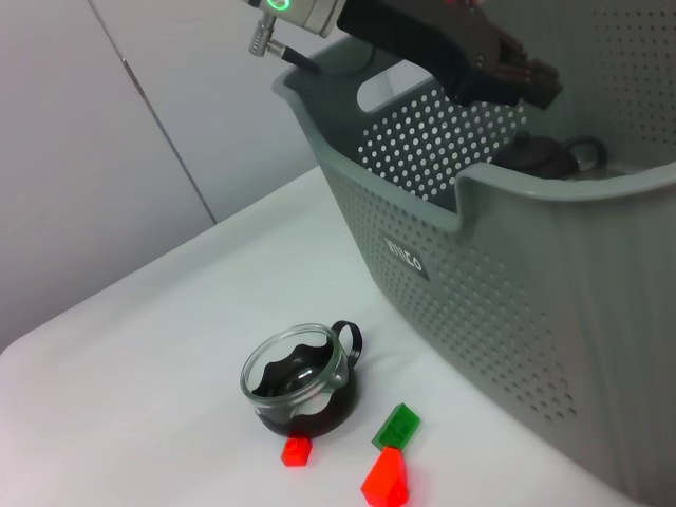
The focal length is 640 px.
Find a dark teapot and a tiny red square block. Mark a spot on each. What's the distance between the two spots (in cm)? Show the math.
Dark teapot: at (533, 155), depth ≈ 52.6 cm
Tiny red square block: at (297, 448), depth ≈ 42.4 cm
Offset across the image ≈ 28.0 cm
Depth offset = 52.6 - 42.4 = 10.2 cm
Total distance = √(offset across the image² + depth offset²) = √(28.0² + 10.2²) = 29.8 cm
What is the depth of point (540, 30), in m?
0.540
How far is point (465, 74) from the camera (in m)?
0.427
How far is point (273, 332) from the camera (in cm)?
56.3
